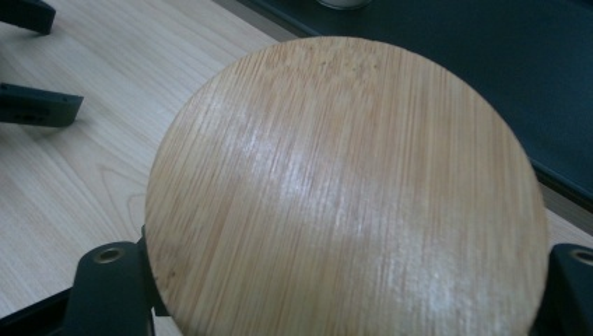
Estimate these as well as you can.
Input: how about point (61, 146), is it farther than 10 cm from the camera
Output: yes
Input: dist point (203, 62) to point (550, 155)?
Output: About 24.3 cm.
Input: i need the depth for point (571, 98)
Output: It's roughly 20.6 cm from the lens.
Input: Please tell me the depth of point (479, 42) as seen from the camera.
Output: Approximately 22.8 cm.
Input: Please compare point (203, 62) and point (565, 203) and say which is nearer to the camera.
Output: Point (565, 203) is the nearer one.
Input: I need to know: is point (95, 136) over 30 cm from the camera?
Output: no
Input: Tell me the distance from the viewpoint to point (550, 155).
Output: 18.6 cm or so.
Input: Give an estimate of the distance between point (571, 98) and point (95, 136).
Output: Estimated: 32.3 cm.
